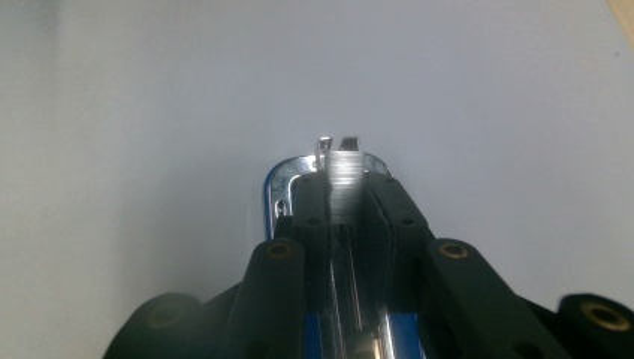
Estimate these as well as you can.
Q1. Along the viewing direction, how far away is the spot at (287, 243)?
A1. approximately 0.074 m

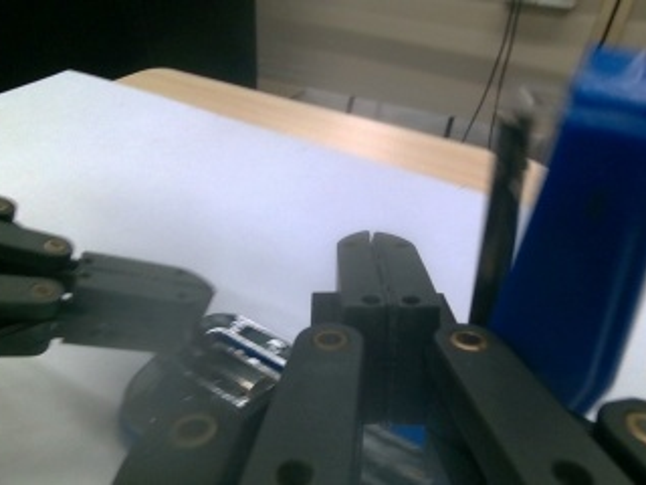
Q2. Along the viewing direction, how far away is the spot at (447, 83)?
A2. approximately 1.262 m

